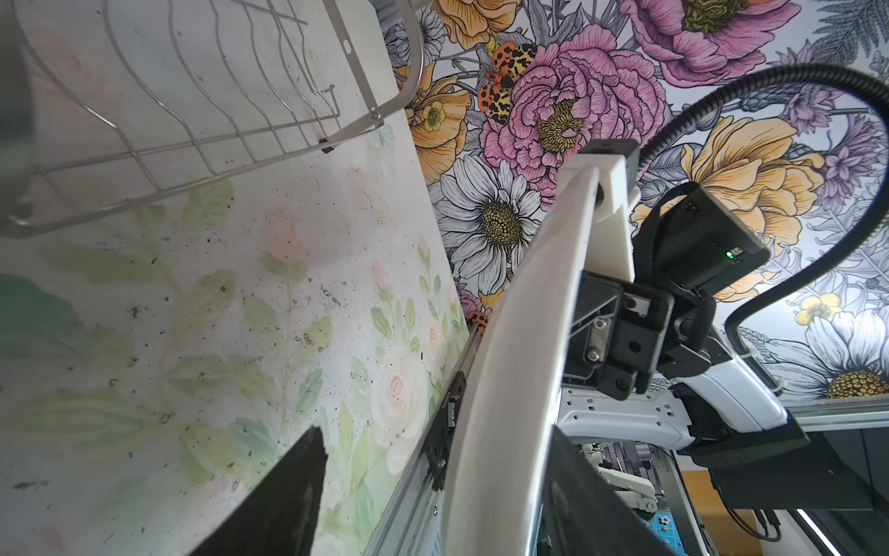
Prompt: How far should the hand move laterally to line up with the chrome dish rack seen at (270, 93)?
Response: 165 mm left

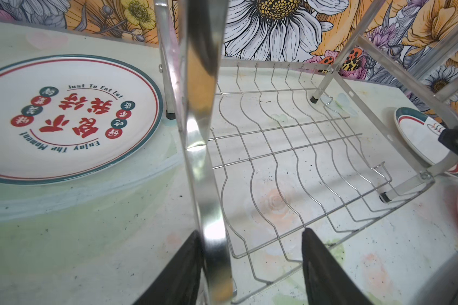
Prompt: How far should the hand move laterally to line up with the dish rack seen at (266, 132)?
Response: 20 mm right

